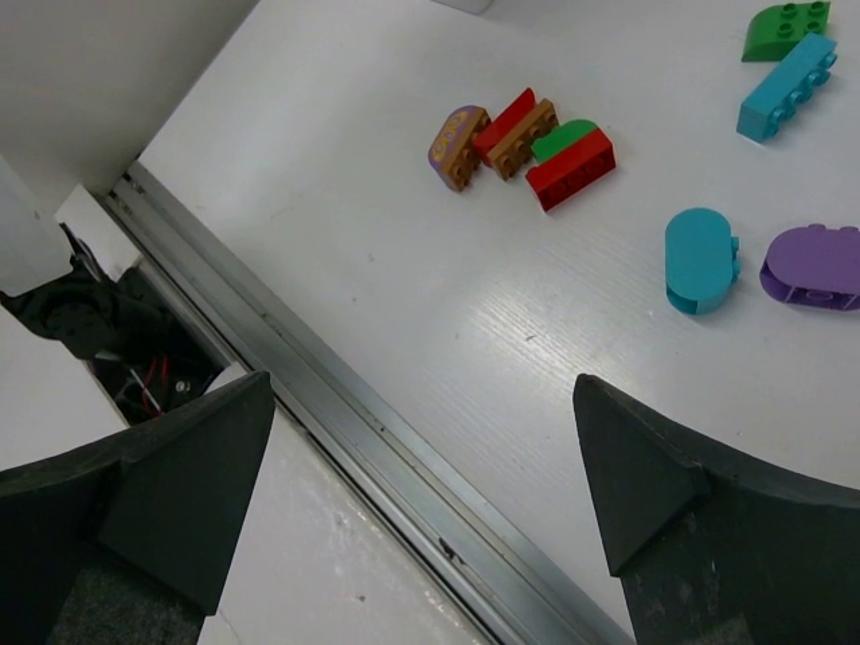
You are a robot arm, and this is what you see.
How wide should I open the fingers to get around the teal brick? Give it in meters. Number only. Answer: 0.030
